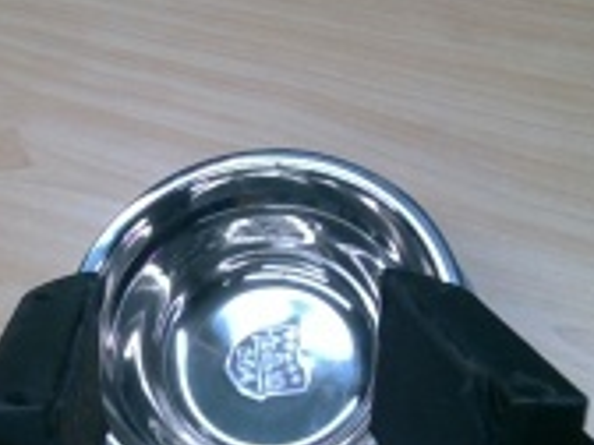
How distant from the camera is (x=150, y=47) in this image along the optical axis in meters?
0.40

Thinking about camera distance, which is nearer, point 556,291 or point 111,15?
point 556,291

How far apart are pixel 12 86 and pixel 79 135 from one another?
5.8 cm

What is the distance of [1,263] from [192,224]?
0.353ft

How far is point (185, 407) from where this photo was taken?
11.38 inches

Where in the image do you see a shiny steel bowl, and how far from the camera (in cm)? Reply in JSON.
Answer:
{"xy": [263, 333], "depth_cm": 30.2}

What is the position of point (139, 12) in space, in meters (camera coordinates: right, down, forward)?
(-0.086, -0.114, 0.417)

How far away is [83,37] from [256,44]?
0.317 feet

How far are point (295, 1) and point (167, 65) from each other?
73 millimetres

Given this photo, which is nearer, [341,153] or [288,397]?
[288,397]

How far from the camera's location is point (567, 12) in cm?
38.3

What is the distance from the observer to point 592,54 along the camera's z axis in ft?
1.21

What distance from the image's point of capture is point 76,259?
338mm

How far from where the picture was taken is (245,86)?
381 mm

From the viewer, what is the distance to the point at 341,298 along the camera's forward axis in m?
0.30

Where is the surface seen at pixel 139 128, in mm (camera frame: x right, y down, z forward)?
(-78, -46, 374)

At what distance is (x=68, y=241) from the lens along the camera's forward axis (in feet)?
1.13

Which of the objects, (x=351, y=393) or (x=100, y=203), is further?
(x=100, y=203)
